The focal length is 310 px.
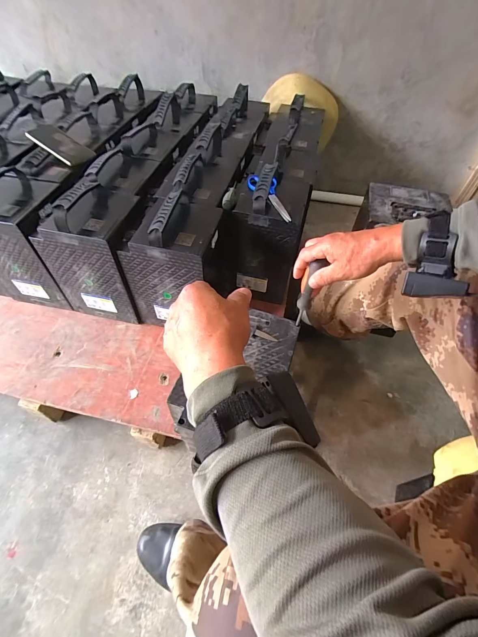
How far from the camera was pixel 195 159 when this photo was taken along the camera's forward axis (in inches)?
27.07

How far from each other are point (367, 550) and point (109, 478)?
0.65m

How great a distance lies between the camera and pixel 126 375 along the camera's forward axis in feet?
2.25

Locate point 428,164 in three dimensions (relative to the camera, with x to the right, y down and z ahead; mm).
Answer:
(694, -562, 1119)

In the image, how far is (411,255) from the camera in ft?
1.26

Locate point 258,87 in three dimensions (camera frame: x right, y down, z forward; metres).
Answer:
(0.069, -0.806, 1.070)

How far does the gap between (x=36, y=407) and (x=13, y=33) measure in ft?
4.12

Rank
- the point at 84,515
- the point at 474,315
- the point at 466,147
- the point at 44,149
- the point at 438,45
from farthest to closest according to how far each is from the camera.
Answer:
the point at 466,147 > the point at 438,45 > the point at 44,149 > the point at 84,515 > the point at 474,315

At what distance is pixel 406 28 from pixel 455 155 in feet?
1.43

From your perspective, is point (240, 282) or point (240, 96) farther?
point (240, 96)

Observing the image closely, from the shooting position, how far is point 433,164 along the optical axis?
3.658 ft

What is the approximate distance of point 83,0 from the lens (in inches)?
36.72

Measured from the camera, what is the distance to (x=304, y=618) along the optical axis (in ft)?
0.47

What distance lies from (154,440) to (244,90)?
39.00 inches

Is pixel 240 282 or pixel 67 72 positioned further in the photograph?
pixel 67 72

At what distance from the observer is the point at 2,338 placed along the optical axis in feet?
2.40

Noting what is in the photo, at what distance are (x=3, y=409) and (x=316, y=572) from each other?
841mm

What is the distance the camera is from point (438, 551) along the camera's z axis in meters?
0.24

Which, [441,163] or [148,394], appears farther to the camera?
[441,163]

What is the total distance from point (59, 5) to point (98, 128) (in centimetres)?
48.9

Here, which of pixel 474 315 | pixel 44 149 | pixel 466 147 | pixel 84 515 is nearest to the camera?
pixel 474 315

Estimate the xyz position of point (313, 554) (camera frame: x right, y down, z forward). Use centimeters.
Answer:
(3.8, 12.2, 15.7)

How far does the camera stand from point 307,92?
3.143 feet
